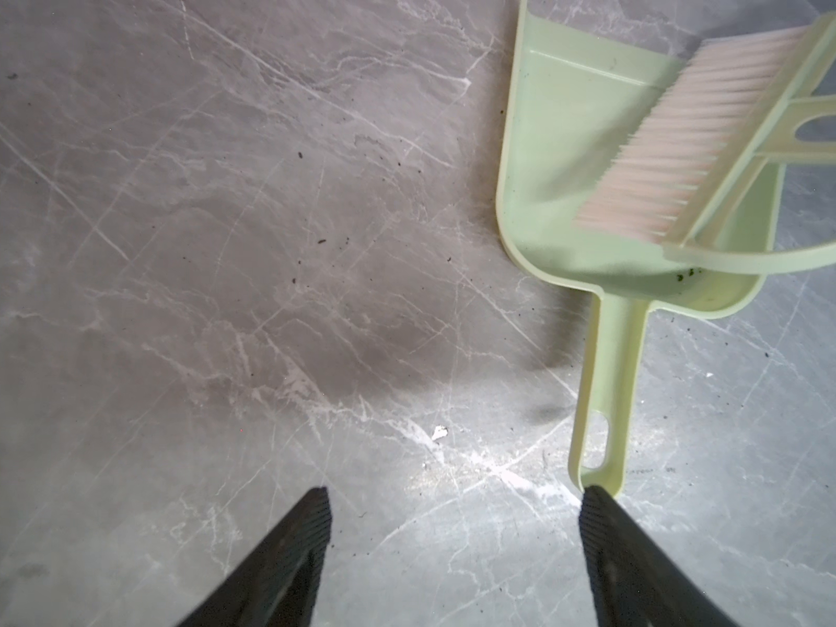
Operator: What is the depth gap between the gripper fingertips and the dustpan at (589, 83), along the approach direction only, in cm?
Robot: Estimated 13 cm.
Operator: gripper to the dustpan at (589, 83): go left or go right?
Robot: Right.
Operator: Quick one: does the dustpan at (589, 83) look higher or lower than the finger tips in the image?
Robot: The dustpan at (589, 83) is higher in the image.
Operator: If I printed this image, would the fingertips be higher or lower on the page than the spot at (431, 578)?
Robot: The fingertips are higher in the image.
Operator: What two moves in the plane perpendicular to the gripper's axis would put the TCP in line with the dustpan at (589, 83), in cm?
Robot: Go 6 cm right and 10 cm up.
